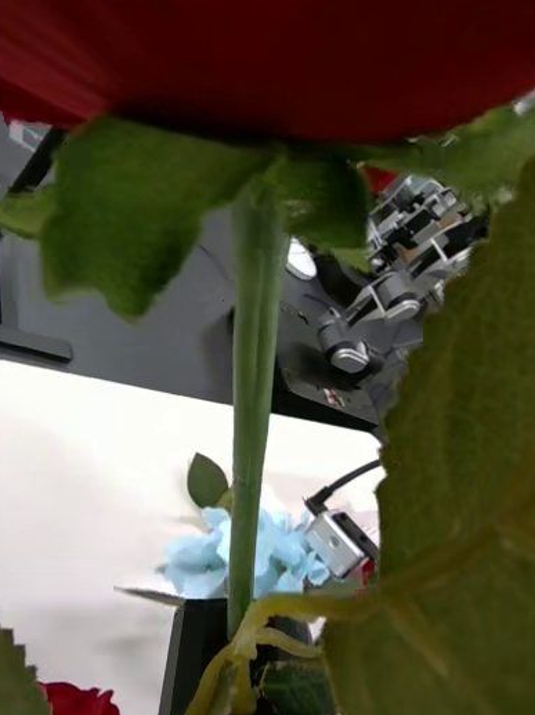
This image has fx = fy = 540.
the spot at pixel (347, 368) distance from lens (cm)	253.8
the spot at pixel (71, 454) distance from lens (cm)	50.5
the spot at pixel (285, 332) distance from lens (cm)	246.3
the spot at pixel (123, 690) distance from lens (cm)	41.2
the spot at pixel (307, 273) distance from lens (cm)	365.6
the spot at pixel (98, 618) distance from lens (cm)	43.0
